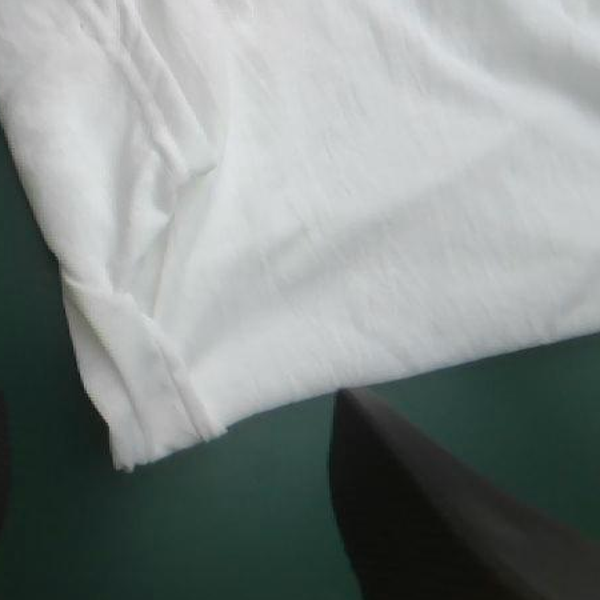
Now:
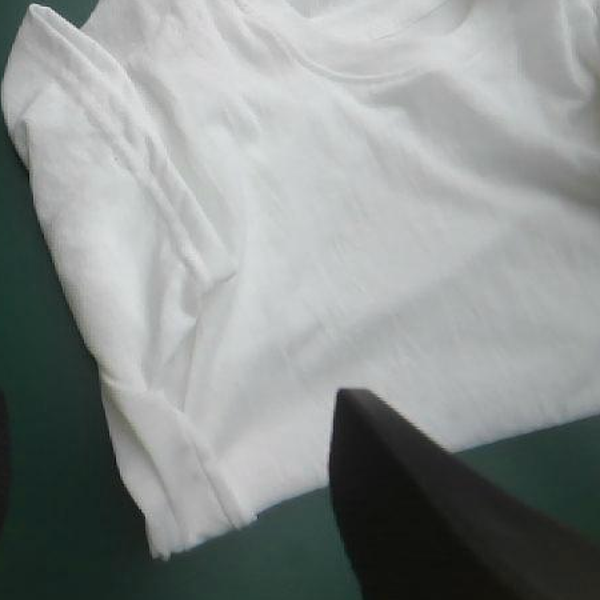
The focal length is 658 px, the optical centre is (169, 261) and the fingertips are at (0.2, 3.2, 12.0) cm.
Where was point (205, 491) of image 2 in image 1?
[174, 402]
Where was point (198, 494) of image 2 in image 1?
[165, 405]
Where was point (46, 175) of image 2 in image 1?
out of view
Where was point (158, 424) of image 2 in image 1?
[124, 330]
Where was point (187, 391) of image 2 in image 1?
[157, 295]
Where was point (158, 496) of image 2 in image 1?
[122, 406]
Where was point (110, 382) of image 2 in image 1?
[71, 281]
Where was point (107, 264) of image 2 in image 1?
[70, 150]
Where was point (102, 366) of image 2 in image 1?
[62, 263]
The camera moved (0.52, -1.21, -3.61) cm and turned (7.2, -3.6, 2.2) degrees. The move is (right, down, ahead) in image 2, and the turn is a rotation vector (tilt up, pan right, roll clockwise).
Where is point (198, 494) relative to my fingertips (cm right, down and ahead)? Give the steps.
Same point in image 1: (165, 405)
Lens distortion: small, but the point shifts too little to triangulate reliably
Depth by eye ~ 30.1 cm
Right of the camera = (x - centre x) * depth / focal length = (198 - 169) * 30.1 / 658 = 1.3 cm
Down from the camera = (y - centre y) * depth / focal length = (494 - 261) * 30.1 / 658 = 10.7 cm
Offset = (right, down, depth) - fingertips = (1.3, 10.7, 30.1) - (0.2, 3.2, 12.0) = (1.1, 7.5, 18.1) cm
Would the fingertips close on that exact spot? no
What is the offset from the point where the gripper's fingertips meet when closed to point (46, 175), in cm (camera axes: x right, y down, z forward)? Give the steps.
Same point in image 1: out of view, so can't triangulate
Depth by eye ~ 33.8 cm
Right of the camera = (x - centre x) * depth / focal length = (46 - 169) * 33.8 / 658 = -6.3 cm
Down from the camera = (y - centre y) * depth / focal length = (175 - 261) * 33.8 / 658 = -4.4 cm
Offset = (right, down, depth) - fingertips = (-6.3, -4.4, 33.8) - (0.2, 3.2, 12.0) = (-6.5, -7.6, 21.8) cm
Would the fingertips close on that exact spot? no
